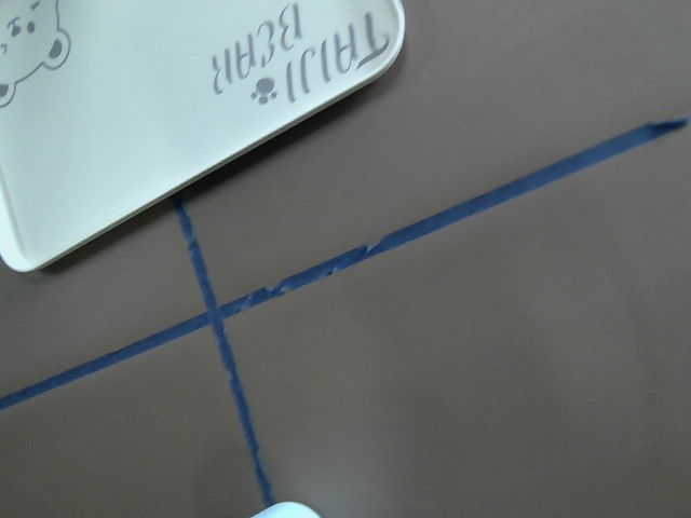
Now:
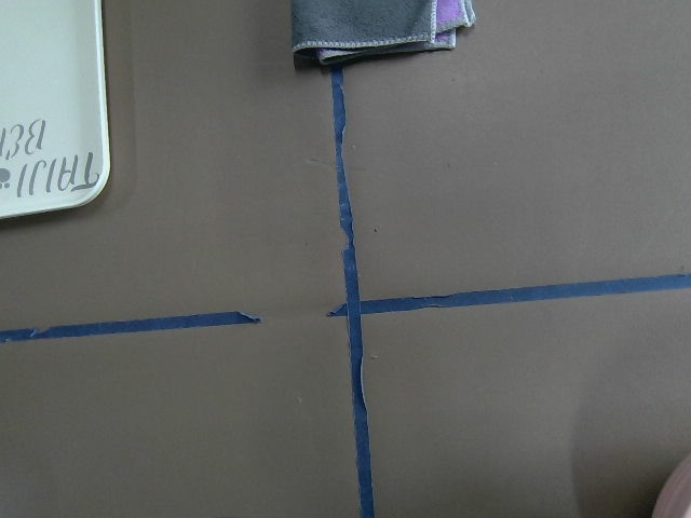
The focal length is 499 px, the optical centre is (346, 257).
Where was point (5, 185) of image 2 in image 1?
[272, 95]
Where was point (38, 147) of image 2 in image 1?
[297, 36]
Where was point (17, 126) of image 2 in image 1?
[264, 25]
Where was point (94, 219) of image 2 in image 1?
[398, 89]
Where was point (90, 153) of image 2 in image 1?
[367, 15]
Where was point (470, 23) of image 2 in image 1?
out of view
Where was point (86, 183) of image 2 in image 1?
[375, 51]
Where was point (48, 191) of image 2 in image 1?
[327, 80]
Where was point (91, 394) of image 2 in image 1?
[470, 295]
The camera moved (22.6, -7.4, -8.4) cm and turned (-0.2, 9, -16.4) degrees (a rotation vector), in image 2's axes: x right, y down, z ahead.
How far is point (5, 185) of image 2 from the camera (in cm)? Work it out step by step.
Same point in image 1: (272, 95)
Lens distortion: small
Without the rotation = (272, 95) rotated by (0.2, -9, 16.4) degrees = (242, 62)
Shift in x = 242 - 5 = 237 px
Pixels from centre = 242 - 346 = -104 px
Depth = (focal length * move right - pixels from centre * move ahead) / shift = (499 * 22.6 - (-104) * (-8.4)) / 237 = (11277.4 - 873.6) / 237 = 10403.8 / 237 = 43.9 cm
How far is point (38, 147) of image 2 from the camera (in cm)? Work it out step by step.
Same point in image 1: (297, 36)
Lens distortion: small
Without the rotation = (297, 36) rotated by (0.2, -9, 16.4) degrees = (284, 14)
Shift in x = 284 - 38 = 246 px
Pixels from centre = 284 - 346 = -62 px
Depth = (focal length * move right - pixels from centre * move ahead) / shift = (499 * 22.6 - (-62) * (-8.4)) / 246 = (11277.4 - 520.8) / 246 = 10756.6 / 246 = 43.7 cm
